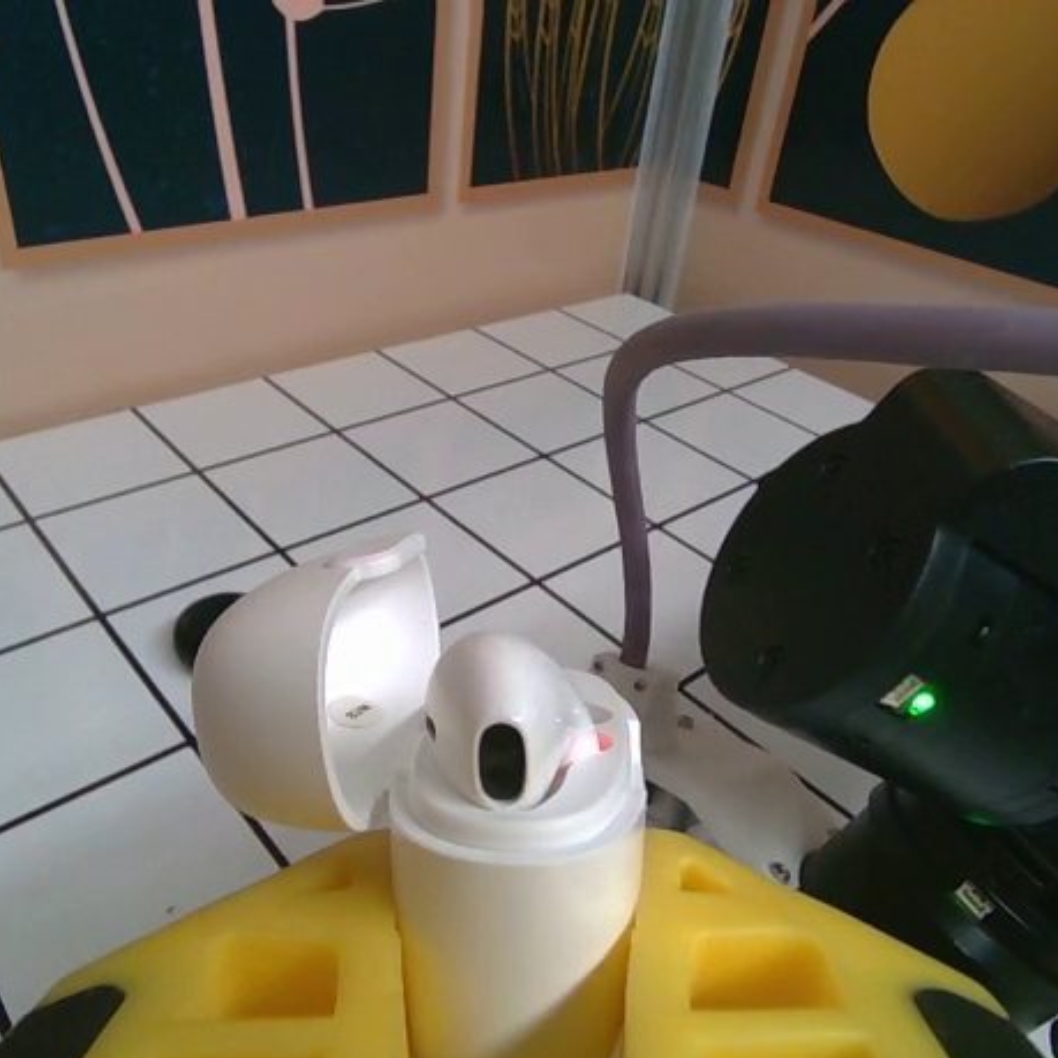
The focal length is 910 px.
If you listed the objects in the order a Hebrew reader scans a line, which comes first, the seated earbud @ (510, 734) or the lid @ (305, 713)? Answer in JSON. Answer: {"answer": "the seated earbud"}
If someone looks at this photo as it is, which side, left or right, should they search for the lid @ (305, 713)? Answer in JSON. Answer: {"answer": "left"}
